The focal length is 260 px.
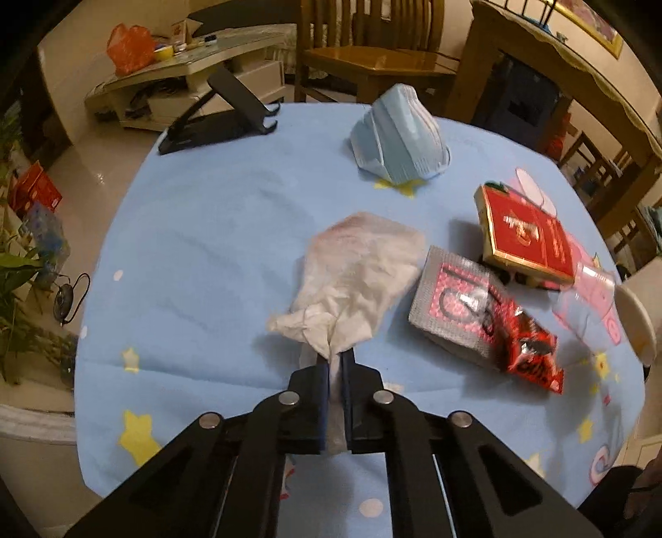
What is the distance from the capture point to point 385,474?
0.361 ft

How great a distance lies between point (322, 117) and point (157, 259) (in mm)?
235

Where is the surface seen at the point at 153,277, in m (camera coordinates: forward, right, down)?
(0.155, -0.133, -0.007)

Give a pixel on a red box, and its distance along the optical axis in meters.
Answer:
(526, 236), 0.142 meters

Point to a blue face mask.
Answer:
(397, 137)

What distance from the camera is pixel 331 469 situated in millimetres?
111

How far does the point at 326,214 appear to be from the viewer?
0.601 feet

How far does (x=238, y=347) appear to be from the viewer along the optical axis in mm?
138

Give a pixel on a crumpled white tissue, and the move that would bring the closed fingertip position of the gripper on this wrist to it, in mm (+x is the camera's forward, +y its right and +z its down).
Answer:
(356,273), offset (3, 13, -41)

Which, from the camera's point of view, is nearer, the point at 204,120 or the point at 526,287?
the point at 526,287

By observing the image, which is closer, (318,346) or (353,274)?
(318,346)

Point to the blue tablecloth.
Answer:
(199, 248)

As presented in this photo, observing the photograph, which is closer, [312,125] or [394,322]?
[394,322]

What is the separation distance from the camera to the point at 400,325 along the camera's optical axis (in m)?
0.149

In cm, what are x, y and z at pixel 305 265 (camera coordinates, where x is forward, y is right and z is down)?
(14.8, -1.5, -1.2)

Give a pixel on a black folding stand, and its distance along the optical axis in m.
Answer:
[219,116], 0.244 m

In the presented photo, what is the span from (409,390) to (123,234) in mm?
264

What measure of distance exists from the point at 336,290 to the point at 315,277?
0.055ft

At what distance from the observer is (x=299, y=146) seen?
8.77 inches

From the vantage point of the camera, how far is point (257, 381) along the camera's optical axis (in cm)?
13.1

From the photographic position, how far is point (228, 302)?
0.493 ft

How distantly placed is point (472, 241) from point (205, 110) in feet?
3.788
